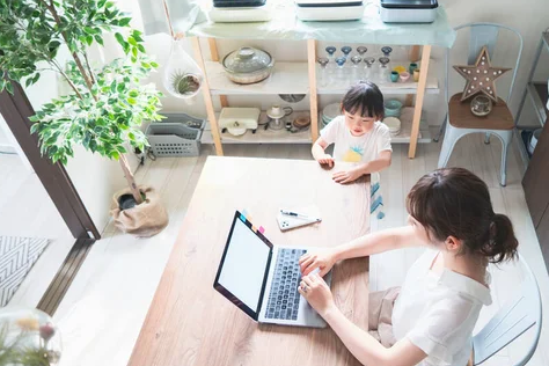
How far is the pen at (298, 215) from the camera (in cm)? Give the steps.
Edges: (280, 212), (321, 220)
Actual span across the view ≈ 14.3 cm
Span in the image = √((321 - 280)² + (220 - 212)²) = 42 px
Focal length ≈ 460 px
Distance from the camera = focal length × actual span / span in the image = 460 × 14.3 / 42 = 156.6 cm
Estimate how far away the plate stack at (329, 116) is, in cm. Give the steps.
Edges: (320, 119), (340, 104)
Actual span across the view ≈ 16.1 cm
Span in the image = √((340 - 320)² + (119 - 104)²) = 25 px
Distance from the camera = focal length × actual span / span in the image = 460 × 16.1 / 25 = 296.2 cm
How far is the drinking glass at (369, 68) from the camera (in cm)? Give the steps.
Edges: (370, 56), (367, 80)
Actual span across the view ≈ 14.2 cm
Span in the image = √((370 - 367)² + (80 - 56)²) = 24 px
Distance from the camera = focal length × actual span / span in the image = 460 × 14.2 / 24 = 272.2 cm
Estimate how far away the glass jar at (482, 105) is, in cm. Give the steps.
Edges: (470, 105), (493, 105)
Actual span across the view ≈ 13.2 cm
Span in the image = 493 - 470 = 23 px
Distance from the camera = focal length × actual span / span in the image = 460 × 13.2 / 23 = 264.0 cm
